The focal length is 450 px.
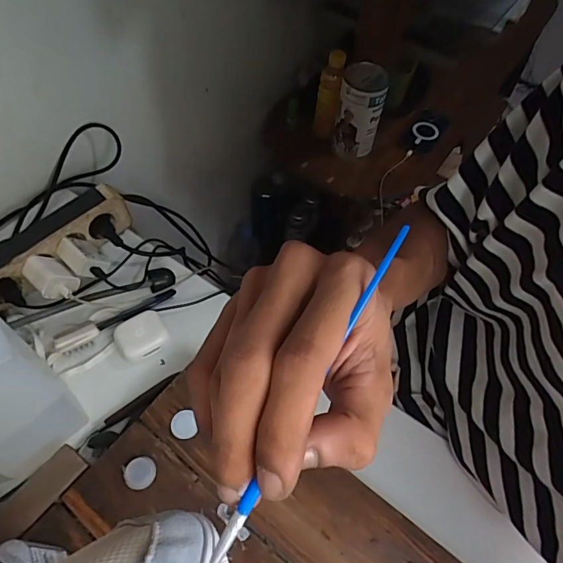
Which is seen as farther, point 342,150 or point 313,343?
point 342,150

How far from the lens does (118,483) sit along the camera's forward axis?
40.7cm

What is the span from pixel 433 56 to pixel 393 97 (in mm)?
151

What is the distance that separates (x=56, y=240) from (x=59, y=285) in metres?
0.060

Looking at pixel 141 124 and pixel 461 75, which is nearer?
pixel 141 124

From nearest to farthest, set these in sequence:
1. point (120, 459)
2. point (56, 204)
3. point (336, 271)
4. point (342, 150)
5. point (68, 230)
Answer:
point (336, 271) < point (120, 459) < point (68, 230) < point (56, 204) < point (342, 150)

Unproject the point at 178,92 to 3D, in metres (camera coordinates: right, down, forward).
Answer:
(-0.209, -0.386, 0.924)

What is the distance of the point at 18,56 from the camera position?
2.384 ft

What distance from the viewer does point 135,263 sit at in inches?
23.06

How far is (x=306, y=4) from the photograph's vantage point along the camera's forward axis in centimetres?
87.1

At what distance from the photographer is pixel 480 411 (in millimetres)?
405

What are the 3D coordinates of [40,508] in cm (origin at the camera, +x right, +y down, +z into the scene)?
(-21.2, 20.0, 39.8)

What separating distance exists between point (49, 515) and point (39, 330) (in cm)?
21.1

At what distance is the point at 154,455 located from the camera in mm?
421

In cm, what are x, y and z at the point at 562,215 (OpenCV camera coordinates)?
(18.2, -4.3, 29.2)

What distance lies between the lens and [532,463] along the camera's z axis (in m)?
0.339

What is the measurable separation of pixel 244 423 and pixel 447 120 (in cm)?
105.7

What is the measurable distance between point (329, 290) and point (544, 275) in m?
0.204

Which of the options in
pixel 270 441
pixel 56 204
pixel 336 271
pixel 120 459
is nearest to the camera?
pixel 270 441

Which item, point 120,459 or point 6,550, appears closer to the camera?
point 6,550

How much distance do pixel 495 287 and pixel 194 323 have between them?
1.100 feet

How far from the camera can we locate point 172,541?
0.193 meters

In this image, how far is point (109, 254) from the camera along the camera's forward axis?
0.583m
